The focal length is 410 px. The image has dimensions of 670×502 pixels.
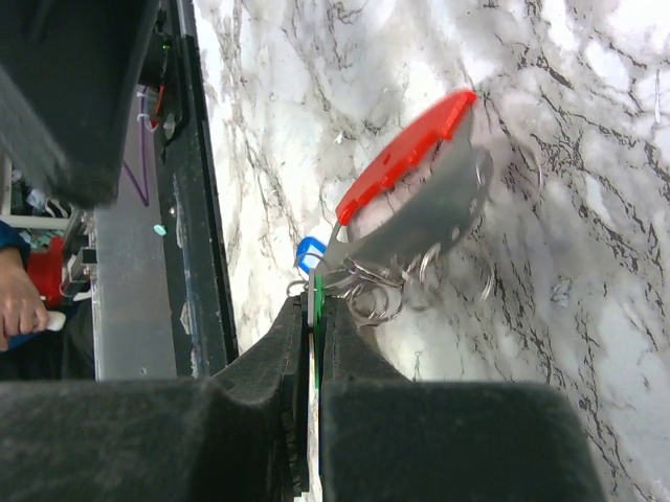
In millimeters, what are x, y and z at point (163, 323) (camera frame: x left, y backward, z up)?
(217, -508, -87)

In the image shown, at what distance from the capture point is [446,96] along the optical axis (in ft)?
0.662

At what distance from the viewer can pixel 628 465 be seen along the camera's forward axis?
0.142 metres

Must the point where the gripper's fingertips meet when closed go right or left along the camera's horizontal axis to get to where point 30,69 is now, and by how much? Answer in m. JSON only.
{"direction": "left", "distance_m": 0.063}

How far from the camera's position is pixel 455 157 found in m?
0.185

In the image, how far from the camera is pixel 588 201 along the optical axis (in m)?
0.153

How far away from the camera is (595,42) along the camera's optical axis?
0.152 m

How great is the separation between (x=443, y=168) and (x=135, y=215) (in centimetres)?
55.0

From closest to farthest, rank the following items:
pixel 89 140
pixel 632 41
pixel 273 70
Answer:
pixel 89 140 < pixel 632 41 < pixel 273 70

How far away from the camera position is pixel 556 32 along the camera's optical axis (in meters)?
0.163

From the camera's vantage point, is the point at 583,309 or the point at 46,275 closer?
the point at 583,309

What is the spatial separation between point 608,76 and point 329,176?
0.529ft

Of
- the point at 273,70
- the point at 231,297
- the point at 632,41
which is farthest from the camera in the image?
the point at 231,297

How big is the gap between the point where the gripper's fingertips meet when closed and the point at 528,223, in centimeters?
9.4

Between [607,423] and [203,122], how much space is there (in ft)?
1.405

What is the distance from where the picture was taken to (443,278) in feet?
0.664

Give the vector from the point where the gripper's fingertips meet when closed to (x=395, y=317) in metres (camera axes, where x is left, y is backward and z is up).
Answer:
(-0.037, -0.075, -0.015)

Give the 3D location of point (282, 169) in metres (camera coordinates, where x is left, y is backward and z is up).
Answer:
(0.043, -0.313, 0.064)

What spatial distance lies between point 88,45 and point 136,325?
564 millimetres

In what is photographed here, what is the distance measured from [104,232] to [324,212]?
0.656 metres

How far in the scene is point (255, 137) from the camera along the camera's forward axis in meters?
0.345

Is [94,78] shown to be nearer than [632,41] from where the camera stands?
Yes

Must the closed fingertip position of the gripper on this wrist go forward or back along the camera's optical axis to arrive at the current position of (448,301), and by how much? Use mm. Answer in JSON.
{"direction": "forward", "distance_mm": 50}

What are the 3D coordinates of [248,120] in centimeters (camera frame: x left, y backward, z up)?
(7.8, -35.5, 11.5)

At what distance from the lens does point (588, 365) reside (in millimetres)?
152

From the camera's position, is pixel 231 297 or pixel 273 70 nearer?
pixel 273 70

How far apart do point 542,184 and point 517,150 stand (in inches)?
0.76
